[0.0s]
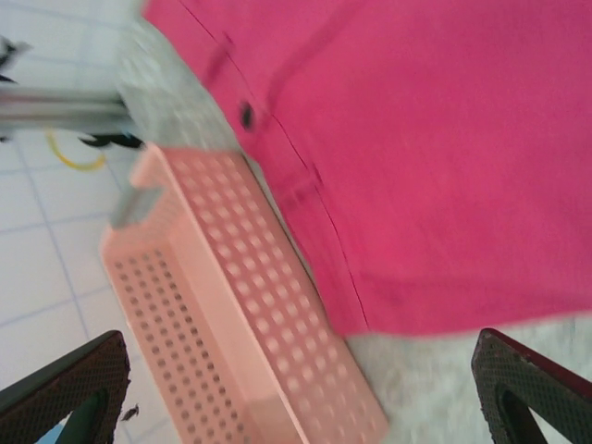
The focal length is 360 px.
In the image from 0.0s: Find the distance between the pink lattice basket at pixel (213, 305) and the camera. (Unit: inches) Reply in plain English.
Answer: I'd say 16.5 in.
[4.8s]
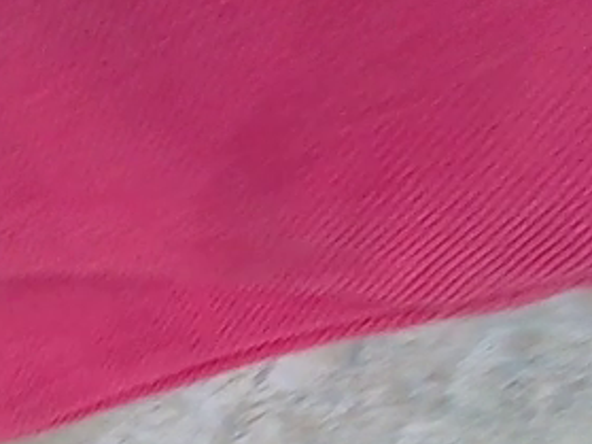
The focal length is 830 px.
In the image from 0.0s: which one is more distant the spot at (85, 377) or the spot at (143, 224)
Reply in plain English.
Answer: The spot at (143, 224) sits farther back.
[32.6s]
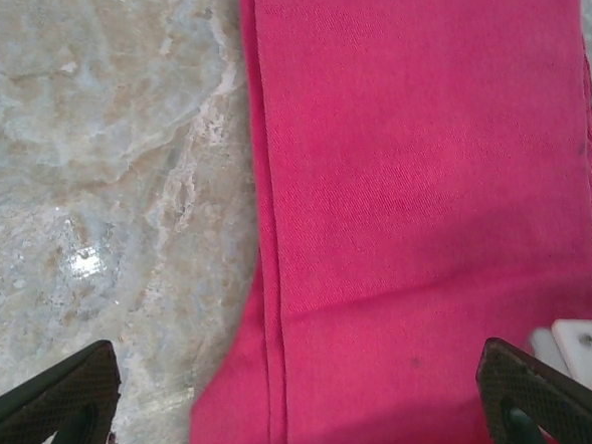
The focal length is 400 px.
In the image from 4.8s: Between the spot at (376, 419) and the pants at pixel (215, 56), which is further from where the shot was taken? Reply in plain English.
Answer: The spot at (376, 419).
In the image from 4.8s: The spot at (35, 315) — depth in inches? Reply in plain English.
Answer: The spot at (35, 315) sits about 5.6 in away.
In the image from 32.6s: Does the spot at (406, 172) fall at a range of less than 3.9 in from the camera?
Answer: Nope
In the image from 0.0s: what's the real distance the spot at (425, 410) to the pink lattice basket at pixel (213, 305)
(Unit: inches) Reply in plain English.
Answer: It comes to 9.8 in.
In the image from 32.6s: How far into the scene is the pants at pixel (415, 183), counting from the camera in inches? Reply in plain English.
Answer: It's roughly 9.5 in from the lens.
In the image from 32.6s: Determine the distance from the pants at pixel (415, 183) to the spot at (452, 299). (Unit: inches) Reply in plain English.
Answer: The distance is about 2.9 in.
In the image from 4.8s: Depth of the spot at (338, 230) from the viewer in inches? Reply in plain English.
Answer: It's about 4.7 in away.
